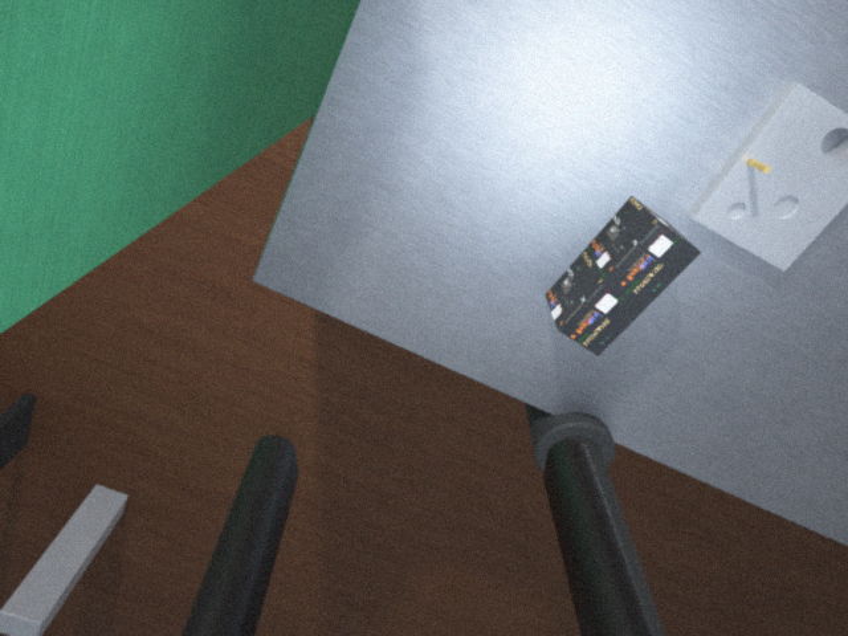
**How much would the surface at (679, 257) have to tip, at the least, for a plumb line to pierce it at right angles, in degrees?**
0 deg

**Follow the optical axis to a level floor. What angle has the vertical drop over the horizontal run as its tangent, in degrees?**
61 deg

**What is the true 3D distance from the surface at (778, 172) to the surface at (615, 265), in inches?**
6.5 inches

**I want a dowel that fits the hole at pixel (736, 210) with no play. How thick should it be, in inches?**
0.6 inches

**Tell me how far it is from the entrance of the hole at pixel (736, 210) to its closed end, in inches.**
0.2 inches

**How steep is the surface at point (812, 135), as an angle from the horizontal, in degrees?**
0 deg

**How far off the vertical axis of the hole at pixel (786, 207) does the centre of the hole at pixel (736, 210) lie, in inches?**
1.6 inches

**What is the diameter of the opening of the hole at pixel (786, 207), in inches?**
0.8 inches

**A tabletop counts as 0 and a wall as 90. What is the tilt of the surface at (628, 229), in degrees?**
90 deg

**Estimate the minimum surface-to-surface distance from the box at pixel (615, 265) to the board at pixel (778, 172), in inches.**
0.6 inches

